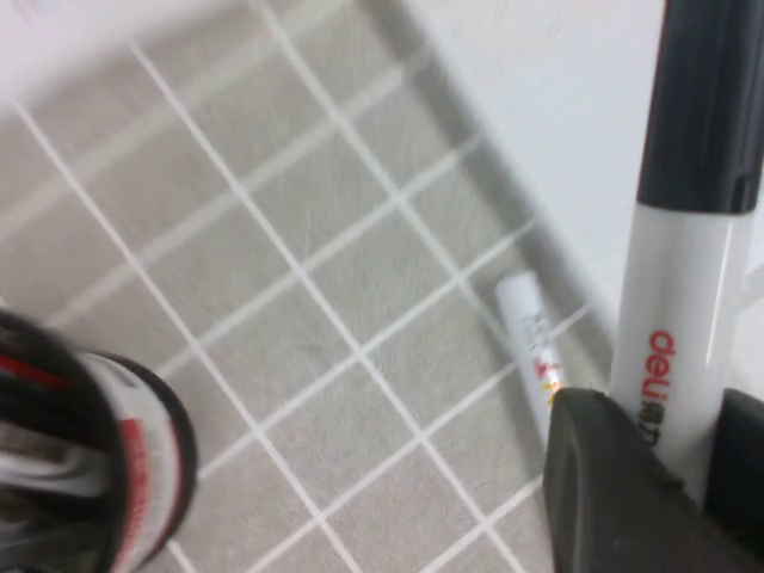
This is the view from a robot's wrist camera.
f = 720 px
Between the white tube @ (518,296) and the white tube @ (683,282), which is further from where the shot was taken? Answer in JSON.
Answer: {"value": "white tube @ (518,296)"}
